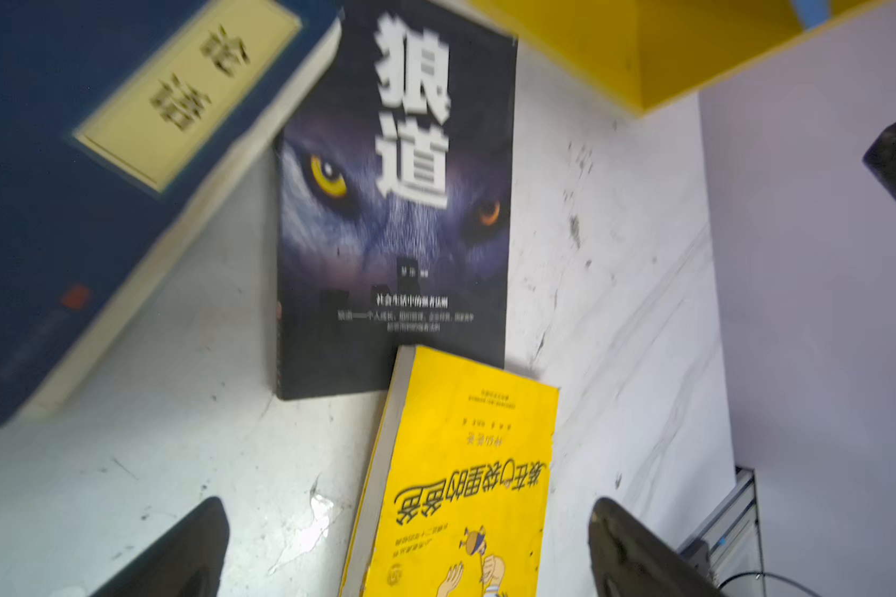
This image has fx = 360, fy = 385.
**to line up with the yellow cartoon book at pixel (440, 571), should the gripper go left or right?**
right

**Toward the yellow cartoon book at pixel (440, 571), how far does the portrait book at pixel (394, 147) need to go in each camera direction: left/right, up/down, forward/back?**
2.5 centimetres right, 21.7 centimetres down, 0.4 centimetres back

